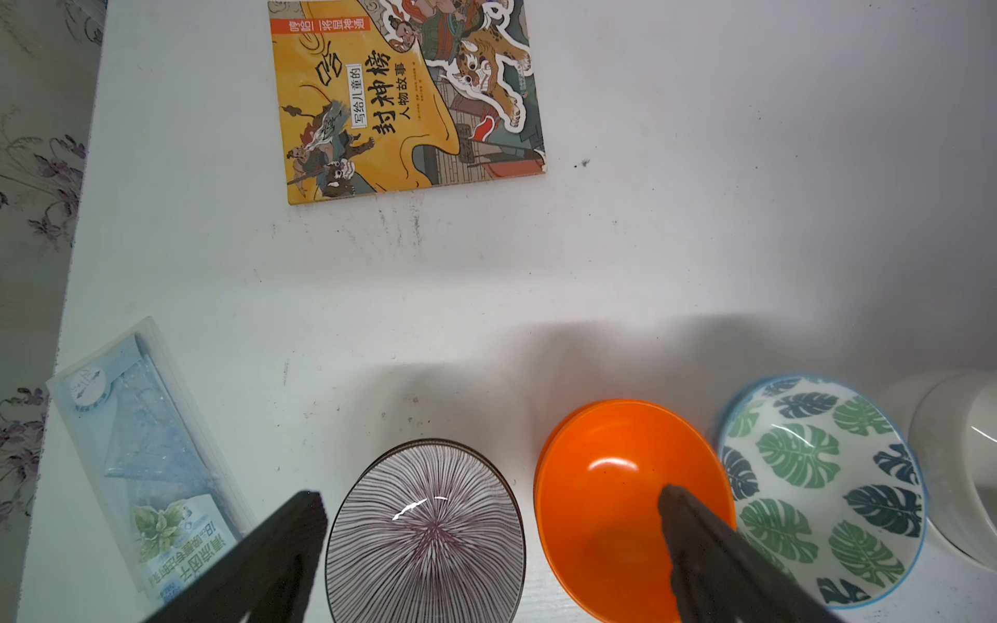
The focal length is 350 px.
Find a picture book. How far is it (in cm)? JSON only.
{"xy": [406, 89], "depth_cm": 31.7}
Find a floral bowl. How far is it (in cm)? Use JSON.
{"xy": [815, 455], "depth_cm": 24.8}
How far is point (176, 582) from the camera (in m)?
0.255
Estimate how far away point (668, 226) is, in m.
0.308
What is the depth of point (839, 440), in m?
0.235
